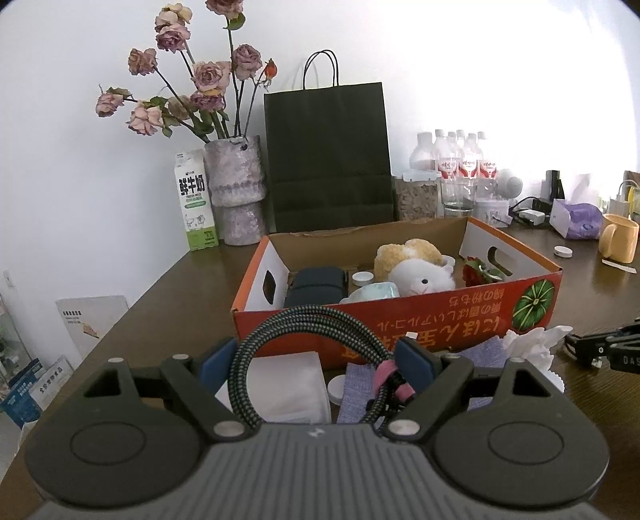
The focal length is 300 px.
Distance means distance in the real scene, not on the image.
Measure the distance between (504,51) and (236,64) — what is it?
28.40 inches

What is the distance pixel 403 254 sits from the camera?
359 mm

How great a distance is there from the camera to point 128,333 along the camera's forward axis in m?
0.353

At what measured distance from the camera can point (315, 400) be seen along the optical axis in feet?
0.630

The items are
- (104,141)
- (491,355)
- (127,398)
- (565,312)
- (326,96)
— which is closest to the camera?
(127,398)

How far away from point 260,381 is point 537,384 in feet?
0.588

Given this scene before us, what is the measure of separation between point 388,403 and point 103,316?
1112 millimetres

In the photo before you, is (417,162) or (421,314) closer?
(421,314)

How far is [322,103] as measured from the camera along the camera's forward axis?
21.75 inches

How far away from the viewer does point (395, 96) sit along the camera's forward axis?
62.8 centimetres

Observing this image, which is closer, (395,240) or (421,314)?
(421,314)

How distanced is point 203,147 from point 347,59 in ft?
1.390

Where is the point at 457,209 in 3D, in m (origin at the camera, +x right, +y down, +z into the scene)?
(0.306, -0.128, 0.597)

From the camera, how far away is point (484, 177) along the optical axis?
64.8 centimetres

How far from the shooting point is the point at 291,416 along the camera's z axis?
0.183 meters

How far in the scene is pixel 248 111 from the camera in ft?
2.070

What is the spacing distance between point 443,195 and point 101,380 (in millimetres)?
697

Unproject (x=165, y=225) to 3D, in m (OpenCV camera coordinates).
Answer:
(-0.427, -0.119, 0.758)

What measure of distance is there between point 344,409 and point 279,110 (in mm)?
570

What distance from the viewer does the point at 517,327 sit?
25.4 cm

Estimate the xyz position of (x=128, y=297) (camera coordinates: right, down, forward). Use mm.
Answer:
(-630, 98, 848)

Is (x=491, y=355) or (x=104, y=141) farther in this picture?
(x=104, y=141)

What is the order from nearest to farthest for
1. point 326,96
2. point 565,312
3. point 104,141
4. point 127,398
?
point 127,398 → point 565,312 → point 326,96 → point 104,141
